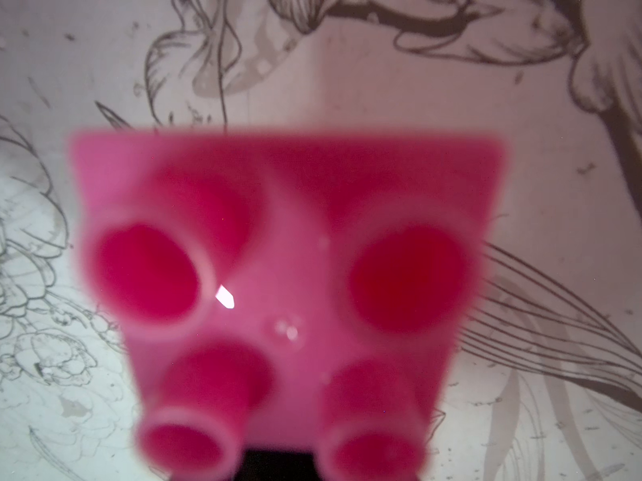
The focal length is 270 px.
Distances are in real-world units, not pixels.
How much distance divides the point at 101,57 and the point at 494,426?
18.1 centimetres

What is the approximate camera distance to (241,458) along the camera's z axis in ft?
0.23

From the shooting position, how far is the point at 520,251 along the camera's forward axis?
91mm

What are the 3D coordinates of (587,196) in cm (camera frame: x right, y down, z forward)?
(7.5, -1.2, 8.5)

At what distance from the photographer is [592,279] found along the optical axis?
9.6 centimetres

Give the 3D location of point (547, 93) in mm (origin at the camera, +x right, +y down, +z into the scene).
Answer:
(56, -35, 74)

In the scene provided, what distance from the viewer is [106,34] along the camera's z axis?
6.1 centimetres

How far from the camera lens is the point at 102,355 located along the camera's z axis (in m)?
0.10

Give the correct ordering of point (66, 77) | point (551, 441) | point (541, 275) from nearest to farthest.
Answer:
point (66, 77) < point (541, 275) < point (551, 441)

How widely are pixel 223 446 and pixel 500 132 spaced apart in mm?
101

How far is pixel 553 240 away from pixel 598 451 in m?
0.10

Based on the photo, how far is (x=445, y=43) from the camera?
6.8cm

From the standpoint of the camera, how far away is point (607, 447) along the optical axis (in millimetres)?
128

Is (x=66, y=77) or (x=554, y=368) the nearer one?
(x=66, y=77)

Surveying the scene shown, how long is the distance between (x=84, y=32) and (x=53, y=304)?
84mm

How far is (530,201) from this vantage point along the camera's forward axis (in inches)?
3.33

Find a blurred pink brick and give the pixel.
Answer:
(289, 271)

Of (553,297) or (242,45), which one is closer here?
(242,45)
